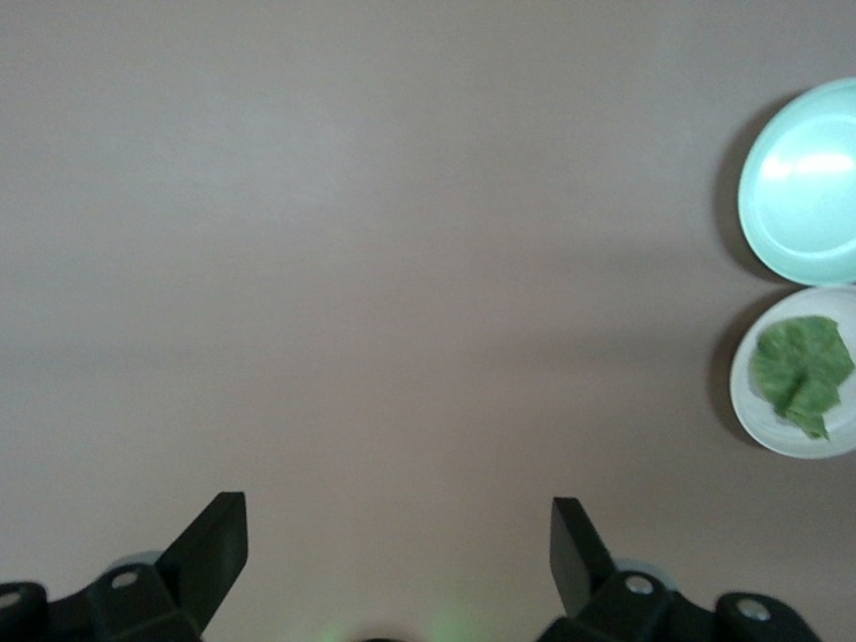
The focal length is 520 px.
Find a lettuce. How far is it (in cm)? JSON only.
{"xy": [800, 361], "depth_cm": 56.5}
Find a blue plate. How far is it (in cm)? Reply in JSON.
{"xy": [797, 179], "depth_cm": 52.3}
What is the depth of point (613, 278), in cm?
56.2
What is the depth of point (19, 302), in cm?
58.5
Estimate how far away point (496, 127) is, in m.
0.528
